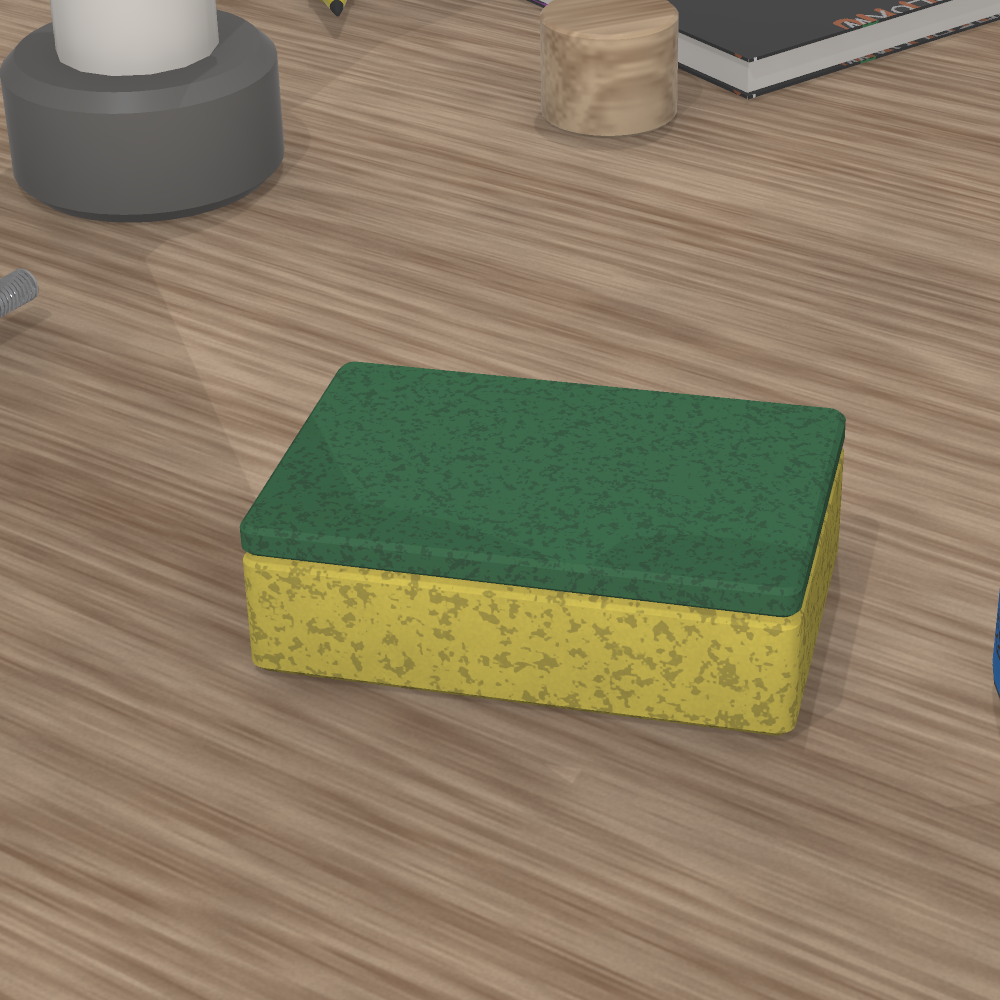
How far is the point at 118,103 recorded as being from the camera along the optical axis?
59.6cm

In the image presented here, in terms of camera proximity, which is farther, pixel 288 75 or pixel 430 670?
pixel 288 75

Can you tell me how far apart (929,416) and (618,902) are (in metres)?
0.172

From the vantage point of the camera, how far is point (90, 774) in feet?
1.379

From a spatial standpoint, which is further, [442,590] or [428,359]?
[428,359]

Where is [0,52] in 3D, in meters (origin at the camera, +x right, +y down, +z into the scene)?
(-0.148, -0.132, 0.719)

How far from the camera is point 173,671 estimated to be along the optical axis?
44.6cm

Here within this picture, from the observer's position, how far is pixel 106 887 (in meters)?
0.395

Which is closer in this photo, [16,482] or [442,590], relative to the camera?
[442,590]

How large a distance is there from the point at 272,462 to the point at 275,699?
85mm

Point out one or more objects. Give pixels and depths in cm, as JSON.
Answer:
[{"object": "cylinder", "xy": [609, 66], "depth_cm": 64.2}]

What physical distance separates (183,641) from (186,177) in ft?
0.615

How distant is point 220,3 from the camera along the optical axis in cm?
75.1

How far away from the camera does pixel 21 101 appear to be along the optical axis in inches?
23.86

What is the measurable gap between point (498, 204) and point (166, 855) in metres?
0.261

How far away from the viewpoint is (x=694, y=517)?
0.428m

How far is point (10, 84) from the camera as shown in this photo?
61.1 centimetres

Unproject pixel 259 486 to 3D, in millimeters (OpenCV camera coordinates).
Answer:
(-50, -3, 502)
